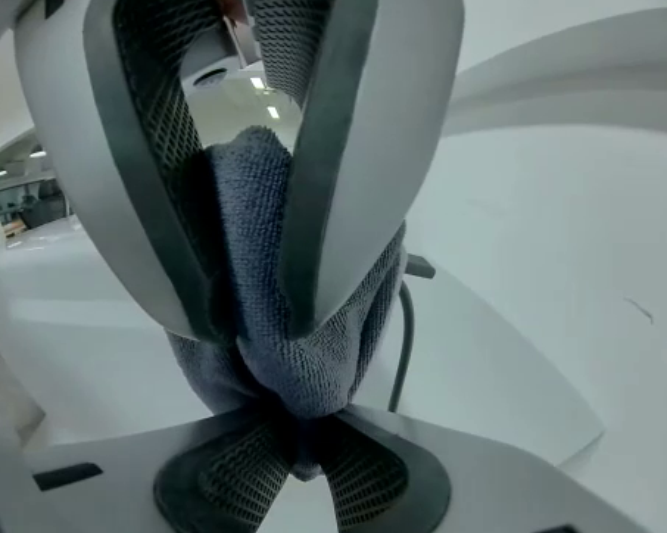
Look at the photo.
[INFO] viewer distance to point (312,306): 0.071 m
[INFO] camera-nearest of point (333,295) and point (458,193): point (333,295)
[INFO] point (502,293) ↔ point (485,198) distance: 0.331 m
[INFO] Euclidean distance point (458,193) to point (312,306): 0.978 m
